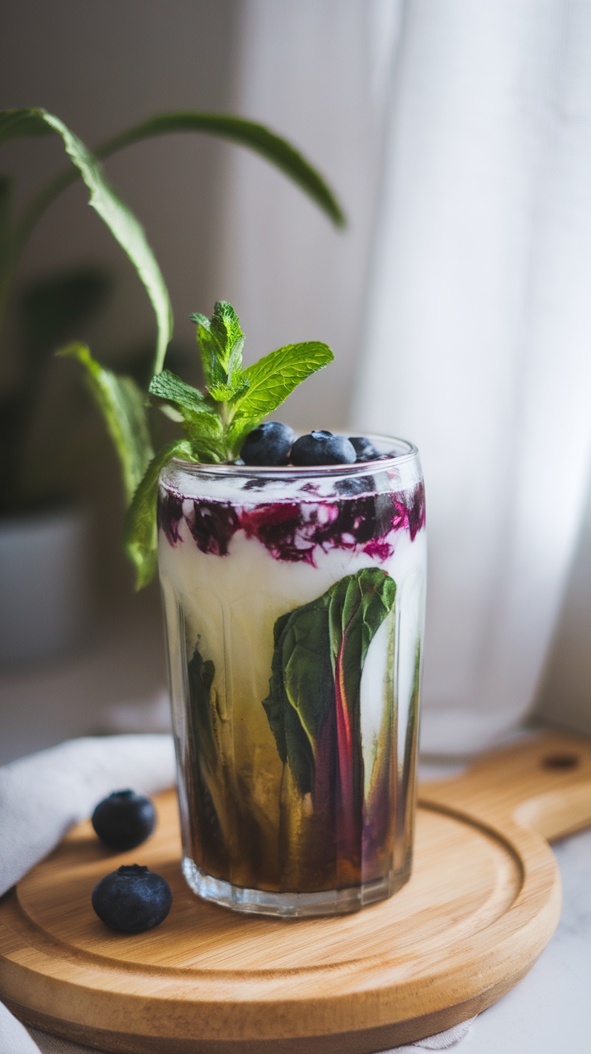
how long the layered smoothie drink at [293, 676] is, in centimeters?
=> 10.6 centimeters
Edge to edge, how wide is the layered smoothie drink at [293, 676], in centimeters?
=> 5.9 centimeters
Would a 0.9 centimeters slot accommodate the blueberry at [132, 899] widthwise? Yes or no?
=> no
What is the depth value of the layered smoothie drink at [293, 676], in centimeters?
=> 33.3 centimeters
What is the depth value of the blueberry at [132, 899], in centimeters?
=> 34.0 centimeters
